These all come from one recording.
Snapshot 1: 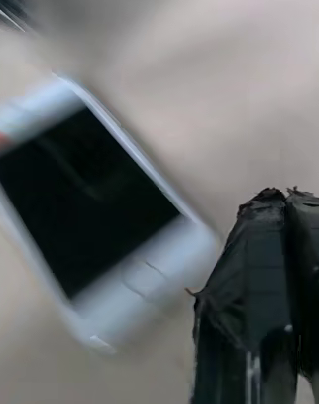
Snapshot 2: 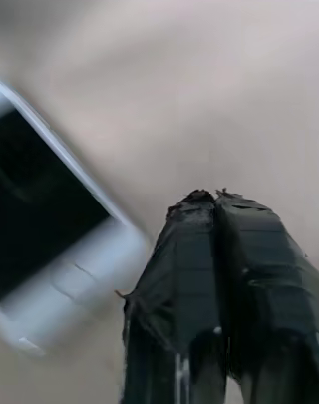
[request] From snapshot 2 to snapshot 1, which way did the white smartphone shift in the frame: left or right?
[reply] right
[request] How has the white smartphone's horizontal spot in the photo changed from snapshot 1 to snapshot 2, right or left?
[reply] left
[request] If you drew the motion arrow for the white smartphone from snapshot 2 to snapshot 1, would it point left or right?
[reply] right
